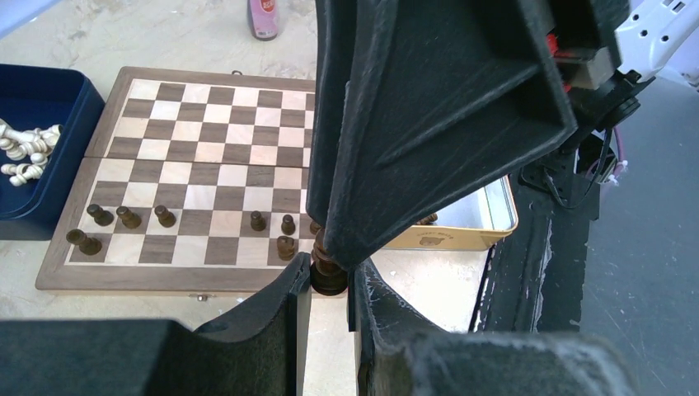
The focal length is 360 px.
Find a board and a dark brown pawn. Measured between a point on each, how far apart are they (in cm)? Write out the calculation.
Board: at (199, 148), depth ≈ 40.7 cm
Dark brown pawn: at (88, 243), depth ≈ 32.6 cm
Gap in the image plane ≈ 12.2 cm
Depth gap = 40.7 - 32.6 = 8.1 cm
Distance = sqrt(gap in the image plane^2 + depth gap^2) = sqrt(12.2^2 + 8.1^2) = 14.6 cm
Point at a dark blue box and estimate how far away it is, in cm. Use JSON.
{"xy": [49, 96], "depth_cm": 42.3}
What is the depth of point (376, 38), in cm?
7.9
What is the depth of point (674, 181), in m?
0.51
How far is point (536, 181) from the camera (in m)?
0.47
